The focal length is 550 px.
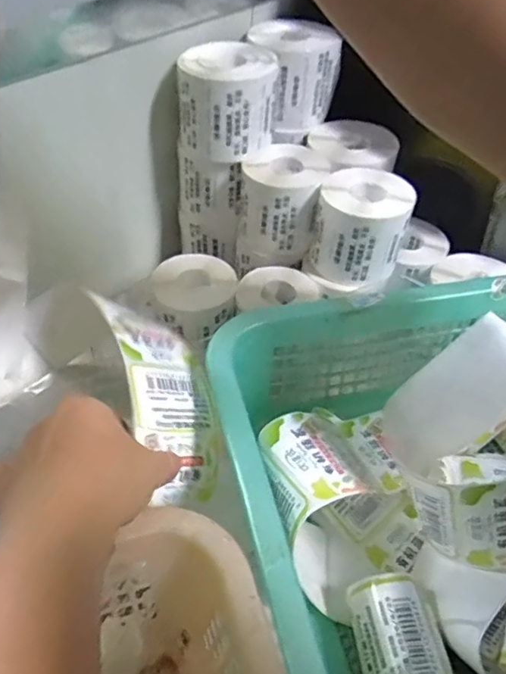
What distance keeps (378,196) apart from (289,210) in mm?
65

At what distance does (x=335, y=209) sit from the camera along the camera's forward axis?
1.311 feet

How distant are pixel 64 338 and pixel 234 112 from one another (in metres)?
0.221

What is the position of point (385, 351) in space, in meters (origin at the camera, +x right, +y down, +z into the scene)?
(0.094, 0.011, 0.401)

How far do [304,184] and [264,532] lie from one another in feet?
0.891

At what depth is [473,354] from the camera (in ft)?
1.190

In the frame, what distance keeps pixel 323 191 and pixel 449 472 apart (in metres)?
0.215

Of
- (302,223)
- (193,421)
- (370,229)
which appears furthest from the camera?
(302,223)

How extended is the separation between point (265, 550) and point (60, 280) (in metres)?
0.300

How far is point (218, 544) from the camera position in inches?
9.95

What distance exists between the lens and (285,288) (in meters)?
0.438

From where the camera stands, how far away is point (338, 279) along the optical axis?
434 millimetres

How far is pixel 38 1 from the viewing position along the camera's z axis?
1.224ft

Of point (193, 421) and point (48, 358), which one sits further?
point (48, 358)

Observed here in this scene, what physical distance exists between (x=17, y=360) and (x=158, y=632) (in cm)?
23.8

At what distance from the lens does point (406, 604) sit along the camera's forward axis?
281 mm

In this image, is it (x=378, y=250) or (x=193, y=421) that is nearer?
(x=193, y=421)

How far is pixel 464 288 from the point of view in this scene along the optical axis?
1.296 feet

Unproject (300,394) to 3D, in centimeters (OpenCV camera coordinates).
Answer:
(3.4, 4.3, 40.6)

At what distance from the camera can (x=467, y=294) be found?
391 mm

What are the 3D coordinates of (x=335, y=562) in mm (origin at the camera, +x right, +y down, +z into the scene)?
(50, 138, 331)

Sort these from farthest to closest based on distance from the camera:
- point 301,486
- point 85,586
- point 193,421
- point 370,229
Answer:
point 370,229 > point 193,421 > point 301,486 > point 85,586
